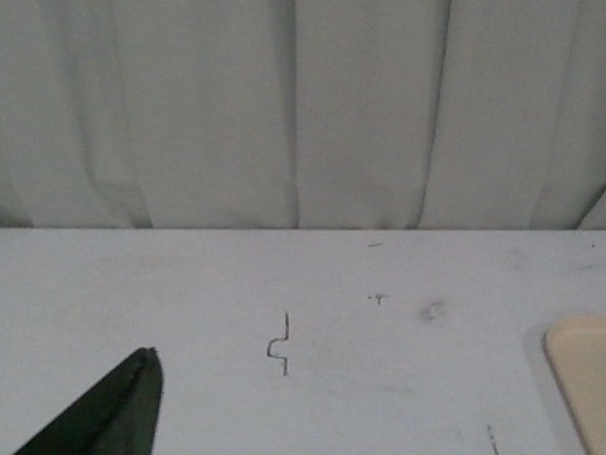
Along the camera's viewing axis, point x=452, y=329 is 0.498m out.
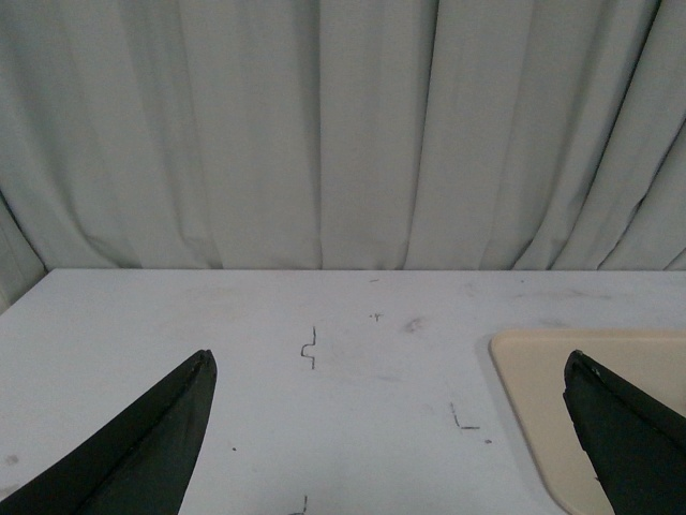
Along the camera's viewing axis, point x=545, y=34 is 0.447m out.
